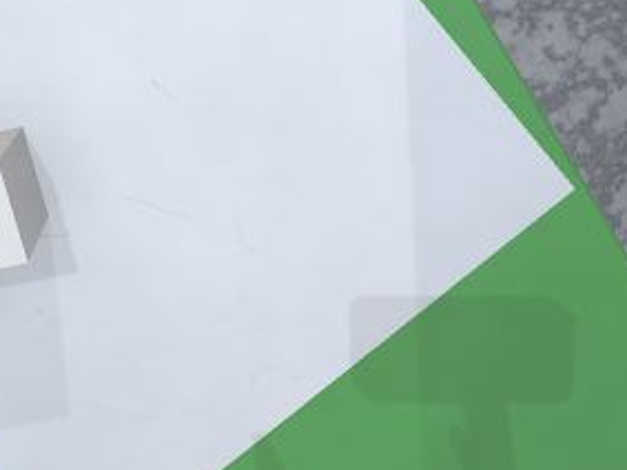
Give me the depth of the point at (506,244). In centimetres, please. Tell me briefly. 36.8 centimeters, roughly.
The point at (461,269) to the point at (417,85), how far? In centimetres, please. Tell me briefly. Somewhere around 8.4 centimeters.
Next, the distance between the point at (255,107) and the point at (129,249). In centimetres, please. Answer in a sentence. My estimate is 7.9 centimeters.
